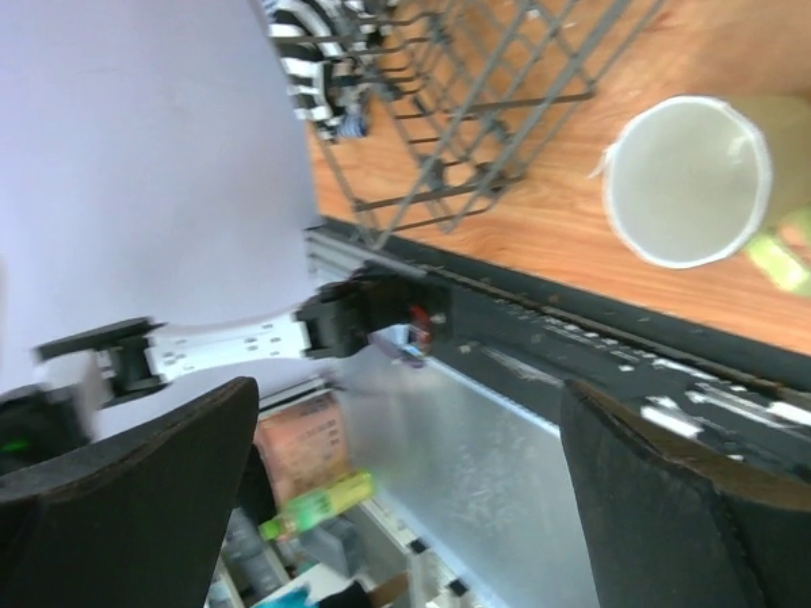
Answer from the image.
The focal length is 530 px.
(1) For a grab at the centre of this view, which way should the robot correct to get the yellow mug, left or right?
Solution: right
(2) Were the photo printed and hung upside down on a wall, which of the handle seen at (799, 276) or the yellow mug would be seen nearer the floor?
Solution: the yellow mug
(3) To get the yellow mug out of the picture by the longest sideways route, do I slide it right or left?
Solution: left
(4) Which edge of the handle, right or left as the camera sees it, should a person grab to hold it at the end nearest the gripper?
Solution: left
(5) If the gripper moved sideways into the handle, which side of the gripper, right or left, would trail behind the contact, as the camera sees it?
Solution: left
